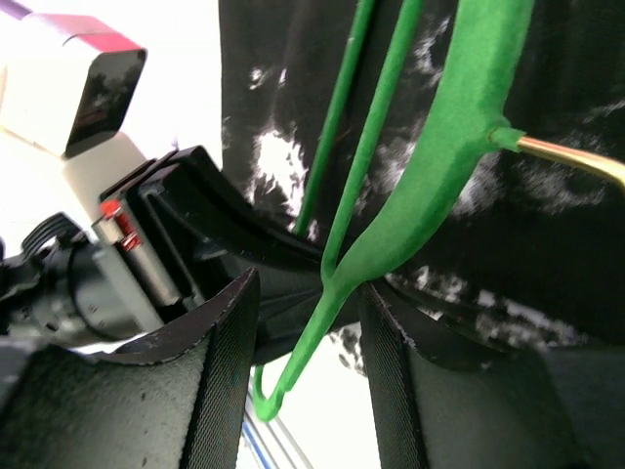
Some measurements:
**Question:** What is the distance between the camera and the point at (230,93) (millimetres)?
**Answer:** Looks like 322 millimetres.

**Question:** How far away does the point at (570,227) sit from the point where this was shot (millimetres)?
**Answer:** 105 millimetres from the camera.

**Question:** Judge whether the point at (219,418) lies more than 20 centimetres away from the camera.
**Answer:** No

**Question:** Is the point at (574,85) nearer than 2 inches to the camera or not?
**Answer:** No

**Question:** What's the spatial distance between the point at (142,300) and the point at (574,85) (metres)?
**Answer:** 0.165 metres or so.

